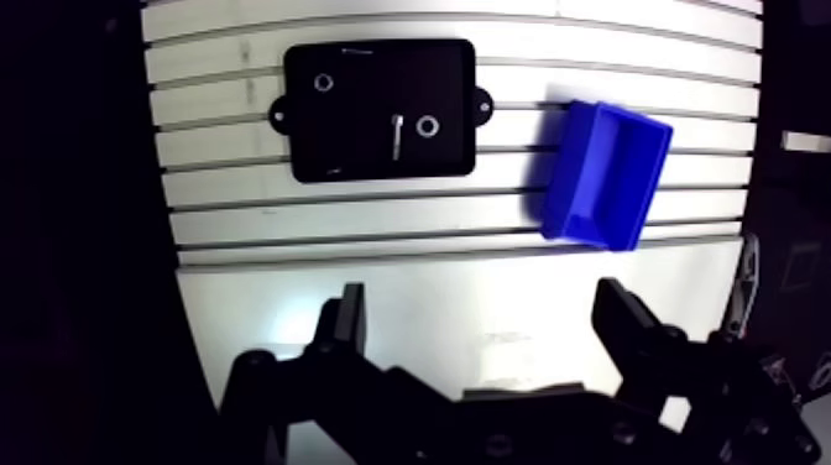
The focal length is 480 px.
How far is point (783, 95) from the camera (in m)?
1.406
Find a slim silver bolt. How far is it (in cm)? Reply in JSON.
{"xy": [396, 135], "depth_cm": 50.1}
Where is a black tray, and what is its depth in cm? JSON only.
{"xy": [376, 74], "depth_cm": 48.1}
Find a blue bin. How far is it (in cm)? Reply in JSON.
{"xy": [605, 174], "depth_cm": 53.9}
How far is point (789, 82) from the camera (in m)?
1.386
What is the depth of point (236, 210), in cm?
53.4
